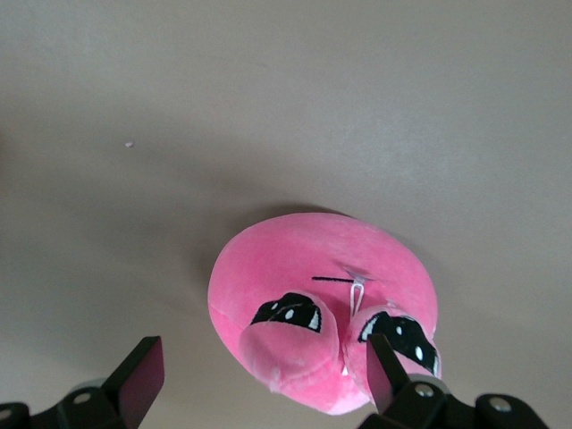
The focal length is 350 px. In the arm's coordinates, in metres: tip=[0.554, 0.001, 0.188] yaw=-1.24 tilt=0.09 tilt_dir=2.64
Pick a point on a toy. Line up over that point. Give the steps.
Toy: pixel (305, 283)
Where the gripper would land: (269, 324)
Offset right in the image ≈ 0.019 m
Offset up in the image ≈ 0.006 m
Image right, in the arm's axes = (cos(yaw), sin(yaw)) = (cos(-1.24), sin(-1.24)) = (0.325, -0.946)
Image up, in the arm's axes = (-sin(yaw), cos(yaw)) = (0.946, 0.325)
Move = offset right × image right + offset up × image up = 0.019 × (0.325, -0.946) + 0.006 × (0.946, 0.325) = (0.012, -0.016) m
Target = tip + move = (0.554, 0.001) + (0.012, -0.016) = (0.566, -0.015) m
Distance to move = √(0.012² + (-0.016)²) = 0.02000 m
Lined up before moving (within 0.02 m)? 0.02000 ≥ 0.02, so no
